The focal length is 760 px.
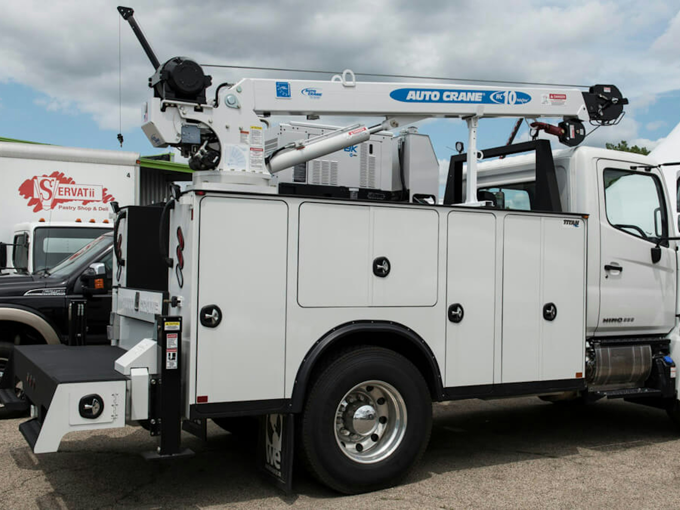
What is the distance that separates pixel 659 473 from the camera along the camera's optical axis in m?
6.12

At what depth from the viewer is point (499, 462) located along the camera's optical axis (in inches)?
254

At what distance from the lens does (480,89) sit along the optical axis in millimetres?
6515

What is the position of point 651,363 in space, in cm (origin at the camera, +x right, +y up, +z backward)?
(288, -101, -695)

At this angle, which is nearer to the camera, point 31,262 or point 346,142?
point 346,142

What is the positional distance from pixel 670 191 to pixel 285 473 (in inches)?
257

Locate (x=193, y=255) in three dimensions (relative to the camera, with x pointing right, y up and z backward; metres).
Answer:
(-0.92, 0.00, -4.80)

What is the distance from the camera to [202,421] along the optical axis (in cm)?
523

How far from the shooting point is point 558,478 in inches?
234

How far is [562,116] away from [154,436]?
457cm

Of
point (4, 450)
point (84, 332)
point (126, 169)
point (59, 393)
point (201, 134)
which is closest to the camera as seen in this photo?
point (59, 393)

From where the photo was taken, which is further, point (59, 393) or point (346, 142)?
point (346, 142)

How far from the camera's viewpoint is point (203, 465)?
20.8 feet

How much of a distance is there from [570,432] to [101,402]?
16.2 ft

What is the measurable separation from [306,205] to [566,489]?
2.88 meters

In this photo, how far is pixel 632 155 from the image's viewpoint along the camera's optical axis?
741 centimetres

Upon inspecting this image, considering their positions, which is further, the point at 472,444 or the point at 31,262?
the point at 31,262

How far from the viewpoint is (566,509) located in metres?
5.17

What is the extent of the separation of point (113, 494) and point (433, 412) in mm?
3839

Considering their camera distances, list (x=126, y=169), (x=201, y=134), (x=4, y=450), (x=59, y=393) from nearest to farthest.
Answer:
(x=59, y=393) → (x=201, y=134) → (x=4, y=450) → (x=126, y=169)

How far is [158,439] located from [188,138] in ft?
7.97

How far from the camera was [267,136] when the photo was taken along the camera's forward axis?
257 inches

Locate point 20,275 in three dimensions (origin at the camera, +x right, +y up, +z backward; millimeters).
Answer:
(-3696, -234, -8938)
